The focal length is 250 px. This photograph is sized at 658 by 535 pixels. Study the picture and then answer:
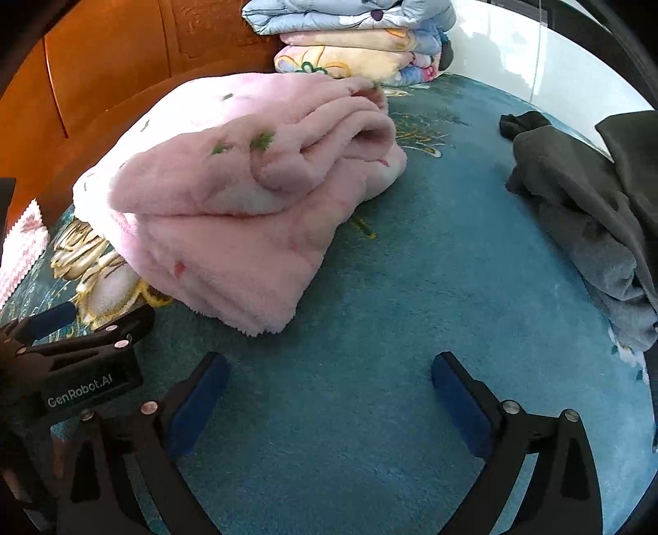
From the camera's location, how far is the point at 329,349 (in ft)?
0.423

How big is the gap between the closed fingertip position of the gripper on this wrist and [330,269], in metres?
0.052

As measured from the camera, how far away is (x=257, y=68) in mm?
506

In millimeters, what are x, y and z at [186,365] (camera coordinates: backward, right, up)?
(-124, -81, -49)

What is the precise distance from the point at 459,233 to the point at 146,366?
234 millimetres

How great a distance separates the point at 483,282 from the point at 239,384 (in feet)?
0.519

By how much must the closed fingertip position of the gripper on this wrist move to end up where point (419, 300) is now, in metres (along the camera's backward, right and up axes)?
(-0.011, 0.052, 0.025)

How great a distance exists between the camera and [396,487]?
0.086m

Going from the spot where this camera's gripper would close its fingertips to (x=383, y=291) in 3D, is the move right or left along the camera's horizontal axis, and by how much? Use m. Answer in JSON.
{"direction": "right", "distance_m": 0.031}

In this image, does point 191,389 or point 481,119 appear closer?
point 191,389

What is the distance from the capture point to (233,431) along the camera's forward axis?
4.12 inches

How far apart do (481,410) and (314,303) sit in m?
0.103

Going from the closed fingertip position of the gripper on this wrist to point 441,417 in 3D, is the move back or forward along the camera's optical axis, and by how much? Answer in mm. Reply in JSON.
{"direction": "back", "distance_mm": 27}

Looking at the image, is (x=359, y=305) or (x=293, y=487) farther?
(x=359, y=305)

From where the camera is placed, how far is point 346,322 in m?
0.137

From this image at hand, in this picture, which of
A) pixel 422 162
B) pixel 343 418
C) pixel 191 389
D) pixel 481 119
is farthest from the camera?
pixel 481 119

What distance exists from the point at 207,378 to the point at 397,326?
9.7cm

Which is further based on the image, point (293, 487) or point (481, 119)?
point (481, 119)

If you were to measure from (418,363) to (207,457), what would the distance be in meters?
0.120

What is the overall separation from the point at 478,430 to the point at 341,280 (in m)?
0.111

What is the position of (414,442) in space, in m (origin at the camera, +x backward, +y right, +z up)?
(-0.097, 0.041, -0.076)

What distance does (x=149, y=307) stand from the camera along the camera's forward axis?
0.461ft

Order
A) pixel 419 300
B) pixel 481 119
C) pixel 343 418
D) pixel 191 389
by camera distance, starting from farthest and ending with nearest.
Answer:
pixel 481 119, pixel 419 300, pixel 343 418, pixel 191 389

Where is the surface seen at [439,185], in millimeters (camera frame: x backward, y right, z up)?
(-209, 103, 88)

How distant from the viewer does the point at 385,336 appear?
130 millimetres

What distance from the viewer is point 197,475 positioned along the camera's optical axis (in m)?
0.089

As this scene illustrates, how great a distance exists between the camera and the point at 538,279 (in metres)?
0.141
